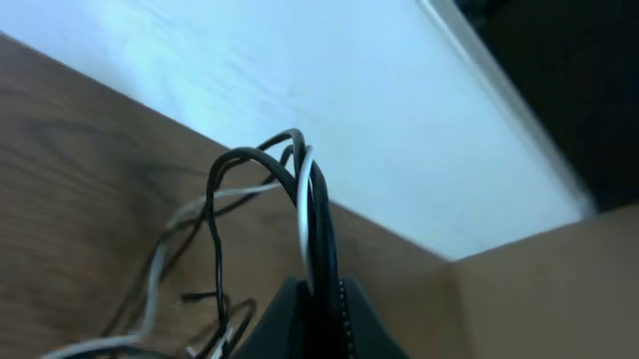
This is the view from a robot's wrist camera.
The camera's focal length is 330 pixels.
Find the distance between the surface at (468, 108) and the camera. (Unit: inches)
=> approximately 19.3 in
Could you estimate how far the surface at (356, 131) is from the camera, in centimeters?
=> approximately 52.2 cm
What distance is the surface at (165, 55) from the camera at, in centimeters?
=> approximately 40.4 cm
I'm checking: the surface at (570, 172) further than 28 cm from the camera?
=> yes
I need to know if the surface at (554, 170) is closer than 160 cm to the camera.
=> yes
